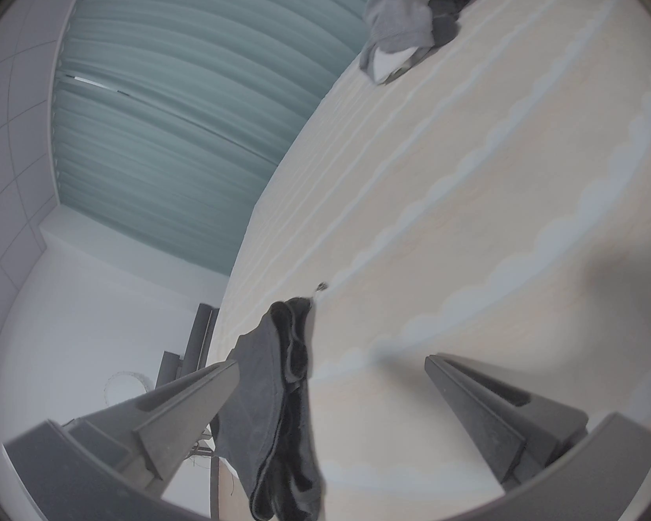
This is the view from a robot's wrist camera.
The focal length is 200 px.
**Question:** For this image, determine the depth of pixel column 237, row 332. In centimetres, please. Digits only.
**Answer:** 45.7

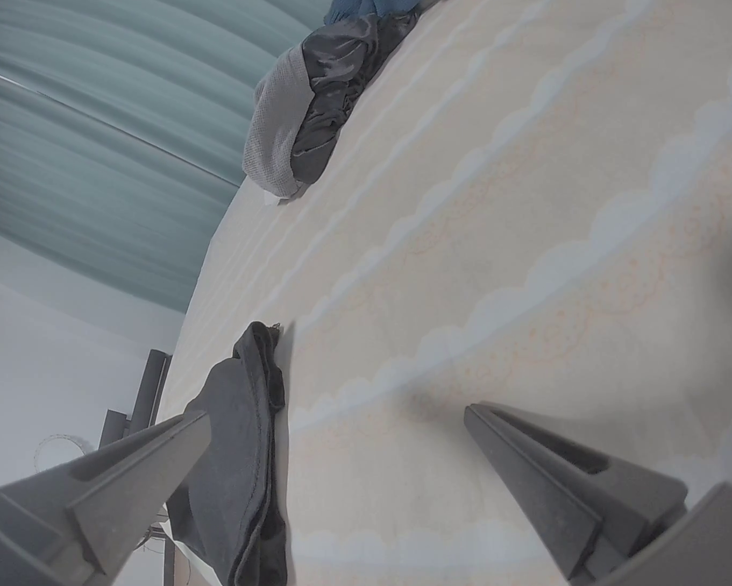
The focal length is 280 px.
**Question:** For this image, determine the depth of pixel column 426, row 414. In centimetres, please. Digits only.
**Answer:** 11.1

